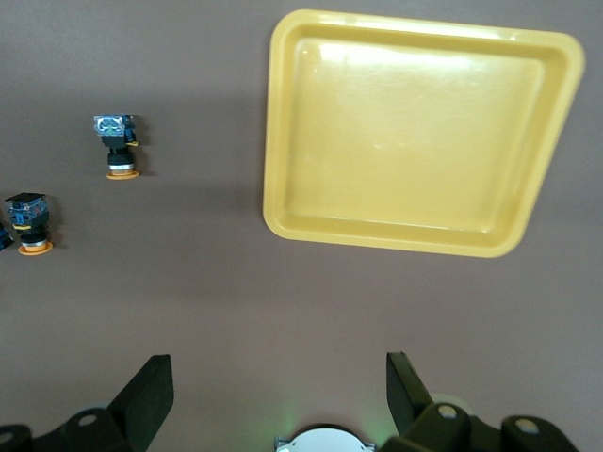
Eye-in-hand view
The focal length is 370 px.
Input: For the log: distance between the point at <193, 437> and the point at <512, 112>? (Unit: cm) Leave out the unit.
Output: 74
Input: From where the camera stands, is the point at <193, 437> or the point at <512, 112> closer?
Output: point at <512, 112>
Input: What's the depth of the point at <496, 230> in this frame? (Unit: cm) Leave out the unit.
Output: 48
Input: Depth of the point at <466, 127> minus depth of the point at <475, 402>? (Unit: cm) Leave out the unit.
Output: -18
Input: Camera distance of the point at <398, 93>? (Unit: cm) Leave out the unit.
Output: 42
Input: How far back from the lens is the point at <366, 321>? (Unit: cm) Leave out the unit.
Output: 56
